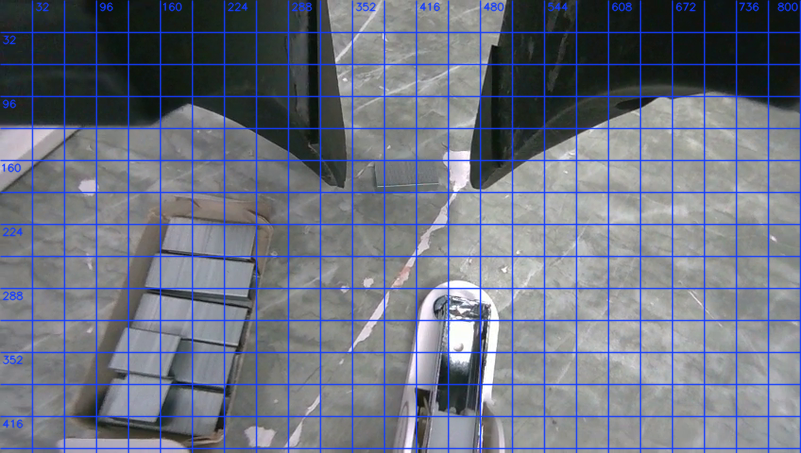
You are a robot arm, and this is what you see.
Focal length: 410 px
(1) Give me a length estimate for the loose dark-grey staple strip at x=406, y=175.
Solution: 27 mm.
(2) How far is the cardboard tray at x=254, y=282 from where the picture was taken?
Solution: 144 mm.
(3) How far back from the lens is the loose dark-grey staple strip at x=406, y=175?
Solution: 169 mm.
